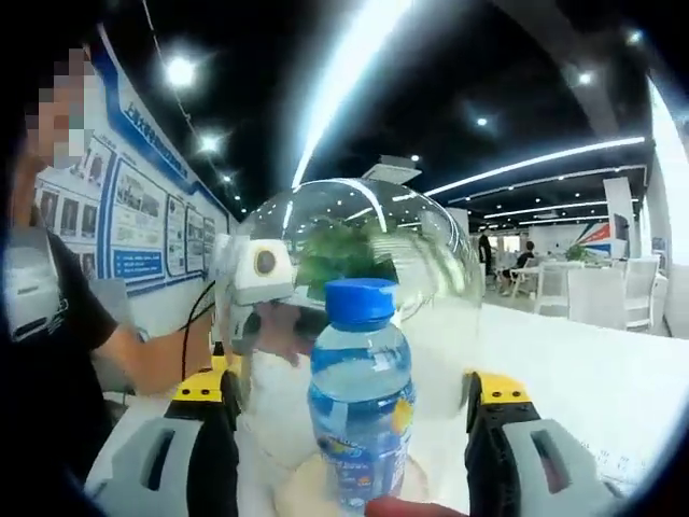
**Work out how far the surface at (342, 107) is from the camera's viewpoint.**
2.32 m.

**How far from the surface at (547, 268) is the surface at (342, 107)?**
2.78 m.

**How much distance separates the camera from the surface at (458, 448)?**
0.19 m.

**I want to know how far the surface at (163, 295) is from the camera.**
2.00 m.

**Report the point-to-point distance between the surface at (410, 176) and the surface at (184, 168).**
3.88 m.

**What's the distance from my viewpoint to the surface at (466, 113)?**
2.17 m.

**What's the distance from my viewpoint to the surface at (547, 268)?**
1.37 m.

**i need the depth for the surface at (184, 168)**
2.56 m.

